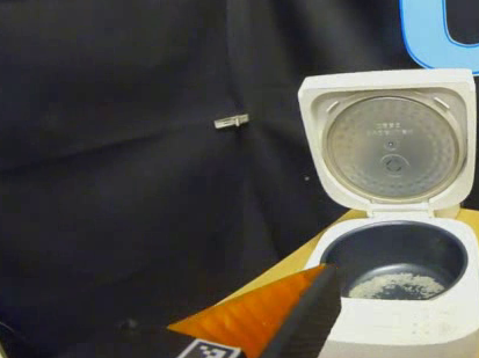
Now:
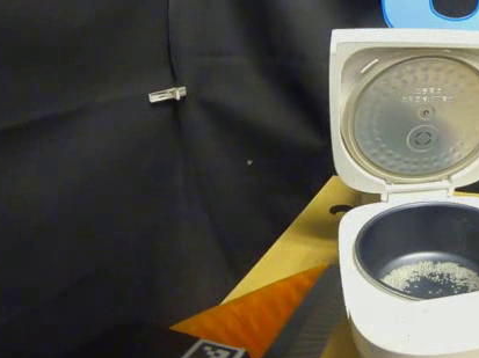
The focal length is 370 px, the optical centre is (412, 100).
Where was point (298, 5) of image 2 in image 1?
[333, 40]
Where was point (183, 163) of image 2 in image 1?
[249, 178]
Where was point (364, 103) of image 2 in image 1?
[336, 136]
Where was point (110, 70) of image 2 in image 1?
[178, 102]
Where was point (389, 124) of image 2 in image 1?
[362, 153]
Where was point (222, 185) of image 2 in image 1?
[282, 198]
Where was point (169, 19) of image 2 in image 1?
[229, 57]
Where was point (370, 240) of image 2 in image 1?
[340, 252]
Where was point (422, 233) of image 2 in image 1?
[399, 247]
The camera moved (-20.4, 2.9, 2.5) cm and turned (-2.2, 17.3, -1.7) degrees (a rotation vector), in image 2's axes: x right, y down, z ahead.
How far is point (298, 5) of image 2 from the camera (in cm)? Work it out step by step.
Same point in image 1: (333, 40)
Lens distortion: too large to triangulate
Depth ~ 80.7 cm
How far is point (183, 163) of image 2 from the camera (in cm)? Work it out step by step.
Same point in image 1: (249, 178)
Lens distortion: too large to triangulate
Depth ~ 84.3 cm
